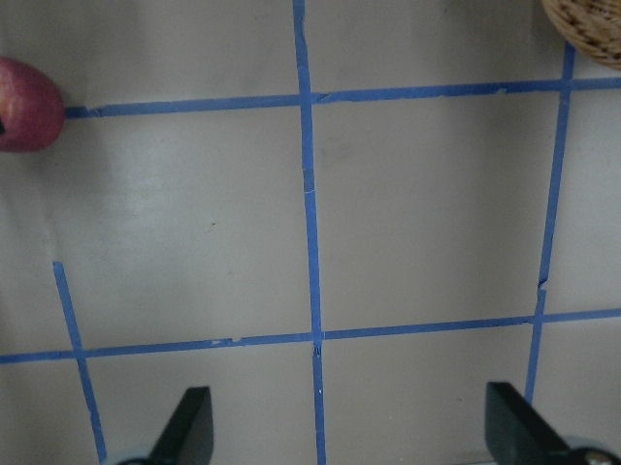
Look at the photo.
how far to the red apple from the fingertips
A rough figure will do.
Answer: It's 13 inches.
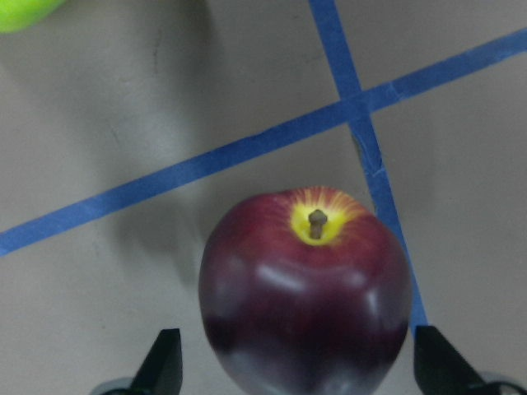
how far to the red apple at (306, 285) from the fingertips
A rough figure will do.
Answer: It's 2 inches.
